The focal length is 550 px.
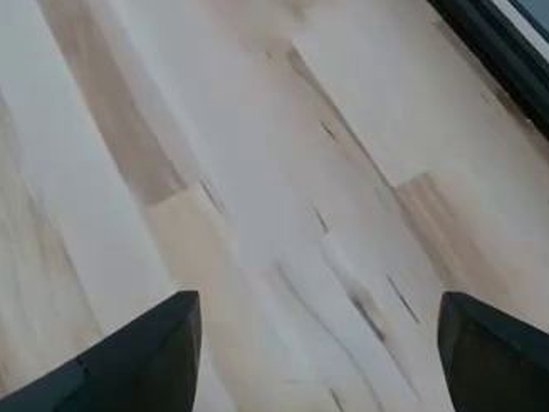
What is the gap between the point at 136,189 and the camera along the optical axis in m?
0.310

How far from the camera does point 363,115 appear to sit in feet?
1.083

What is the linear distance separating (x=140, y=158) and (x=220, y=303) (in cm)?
10.0

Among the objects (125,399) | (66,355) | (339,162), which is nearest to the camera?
(125,399)

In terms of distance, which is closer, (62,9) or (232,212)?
(232,212)

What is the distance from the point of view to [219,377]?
0.876 feet

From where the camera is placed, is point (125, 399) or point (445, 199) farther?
point (445, 199)

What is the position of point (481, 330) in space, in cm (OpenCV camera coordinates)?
(3.3, 2.0, 8.6)

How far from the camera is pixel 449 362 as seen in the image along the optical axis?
97mm

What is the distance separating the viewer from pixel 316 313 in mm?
280

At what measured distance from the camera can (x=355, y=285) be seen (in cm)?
28.6

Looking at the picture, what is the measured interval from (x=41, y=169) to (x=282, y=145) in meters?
0.143

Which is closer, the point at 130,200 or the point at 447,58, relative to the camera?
the point at 130,200

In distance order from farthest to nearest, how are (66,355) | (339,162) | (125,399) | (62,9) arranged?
(62,9)
(339,162)
(66,355)
(125,399)

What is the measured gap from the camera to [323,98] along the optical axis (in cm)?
33.5

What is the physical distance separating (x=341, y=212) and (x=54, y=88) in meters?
0.195

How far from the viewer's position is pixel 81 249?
29.5cm

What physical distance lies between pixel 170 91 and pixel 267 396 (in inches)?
7.49

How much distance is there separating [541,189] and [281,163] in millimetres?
150

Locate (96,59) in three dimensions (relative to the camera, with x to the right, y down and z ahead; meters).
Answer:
(-0.114, -0.093, 0.347)

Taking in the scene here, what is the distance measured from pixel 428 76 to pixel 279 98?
0.095m

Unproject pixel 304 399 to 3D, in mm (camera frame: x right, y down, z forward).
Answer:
(15, 95, 263)

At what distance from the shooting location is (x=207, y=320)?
0.279 meters
